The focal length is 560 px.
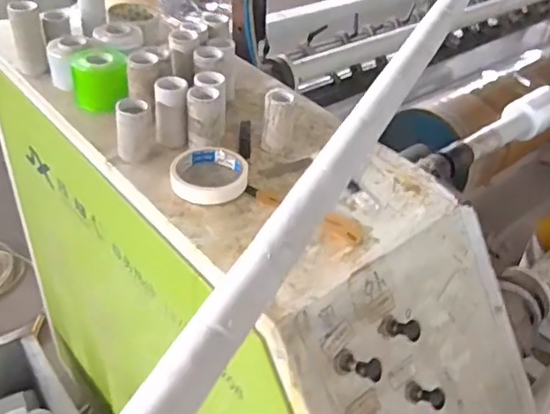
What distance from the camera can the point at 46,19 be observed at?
87.3 cm

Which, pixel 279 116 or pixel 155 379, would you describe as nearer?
pixel 155 379

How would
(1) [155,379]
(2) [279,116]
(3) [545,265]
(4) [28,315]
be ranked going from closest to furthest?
1. (1) [155,379]
2. (2) [279,116]
3. (3) [545,265]
4. (4) [28,315]

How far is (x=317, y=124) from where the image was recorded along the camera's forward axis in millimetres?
816

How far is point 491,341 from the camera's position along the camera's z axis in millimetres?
703

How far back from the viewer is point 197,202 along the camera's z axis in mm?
650

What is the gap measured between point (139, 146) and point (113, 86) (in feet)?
0.43

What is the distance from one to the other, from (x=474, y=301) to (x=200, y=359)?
422 mm

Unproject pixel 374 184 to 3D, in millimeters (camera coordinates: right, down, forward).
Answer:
(126, -30, 709)

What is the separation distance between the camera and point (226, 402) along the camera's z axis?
1069mm

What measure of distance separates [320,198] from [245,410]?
675 millimetres

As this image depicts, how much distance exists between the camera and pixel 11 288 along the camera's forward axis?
1941 millimetres

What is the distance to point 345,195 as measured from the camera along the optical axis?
68.0cm

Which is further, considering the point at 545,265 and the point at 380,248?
the point at 545,265

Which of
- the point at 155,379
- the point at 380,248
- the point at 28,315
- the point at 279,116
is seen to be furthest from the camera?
the point at 28,315

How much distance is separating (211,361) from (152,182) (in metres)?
0.32

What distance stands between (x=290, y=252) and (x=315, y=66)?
833 millimetres

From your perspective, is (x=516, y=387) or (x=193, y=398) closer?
(x=193, y=398)

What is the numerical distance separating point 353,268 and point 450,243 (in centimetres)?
15.7

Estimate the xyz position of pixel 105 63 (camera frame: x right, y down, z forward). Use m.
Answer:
(-0.234, -0.197, 0.771)

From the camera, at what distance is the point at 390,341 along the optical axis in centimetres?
60.3

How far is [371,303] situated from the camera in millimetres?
590

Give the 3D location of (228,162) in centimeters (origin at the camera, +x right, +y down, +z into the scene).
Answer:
(-5.8, -5.6, 70.5)
